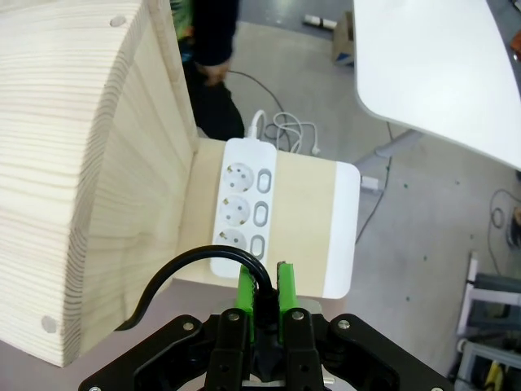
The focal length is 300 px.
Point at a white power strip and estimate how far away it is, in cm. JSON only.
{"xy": [245, 199], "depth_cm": 36.7}
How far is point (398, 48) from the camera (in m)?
0.558
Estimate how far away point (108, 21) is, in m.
0.113
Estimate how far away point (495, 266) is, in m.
1.467
